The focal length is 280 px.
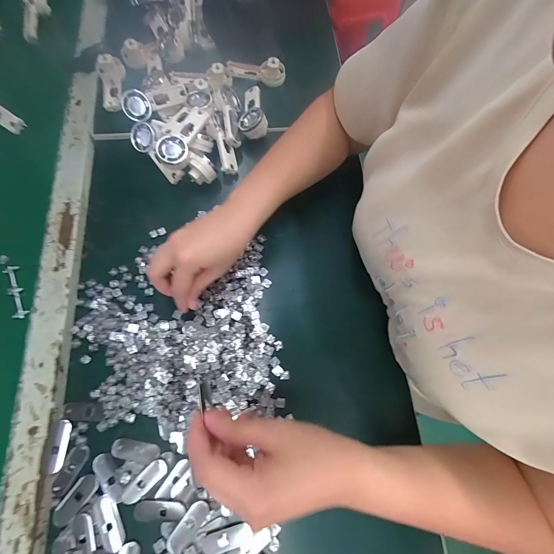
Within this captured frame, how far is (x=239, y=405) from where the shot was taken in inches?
12.66

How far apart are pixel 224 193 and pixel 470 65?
0.31 metres

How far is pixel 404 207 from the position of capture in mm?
237

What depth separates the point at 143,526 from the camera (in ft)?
0.94

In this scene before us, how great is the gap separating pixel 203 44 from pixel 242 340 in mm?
495

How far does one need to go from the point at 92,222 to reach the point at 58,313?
0.12 metres

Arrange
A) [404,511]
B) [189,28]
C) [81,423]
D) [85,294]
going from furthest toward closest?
[189,28] > [85,294] > [81,423] > [404,511]

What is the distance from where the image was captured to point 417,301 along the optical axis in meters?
0.24

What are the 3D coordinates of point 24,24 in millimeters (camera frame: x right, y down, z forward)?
(-404, -404, 451)

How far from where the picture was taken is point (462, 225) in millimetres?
200

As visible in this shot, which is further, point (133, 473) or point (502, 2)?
point (133, 473)

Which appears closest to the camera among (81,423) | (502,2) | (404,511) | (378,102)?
(502,2)

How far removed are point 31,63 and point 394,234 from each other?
0.63 metres

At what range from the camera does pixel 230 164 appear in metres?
0.40

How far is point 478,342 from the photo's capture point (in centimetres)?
20.1

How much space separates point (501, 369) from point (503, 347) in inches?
0.65

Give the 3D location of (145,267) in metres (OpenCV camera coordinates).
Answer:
(-0.169, -0.012, 0.363)

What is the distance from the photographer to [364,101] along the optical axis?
0.974 feet

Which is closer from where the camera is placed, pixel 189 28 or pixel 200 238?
pixel 200 238

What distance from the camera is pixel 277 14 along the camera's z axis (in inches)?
24.63

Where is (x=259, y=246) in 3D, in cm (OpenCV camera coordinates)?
(-2.4, -4.1, 38.0)

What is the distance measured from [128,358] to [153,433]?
88mm
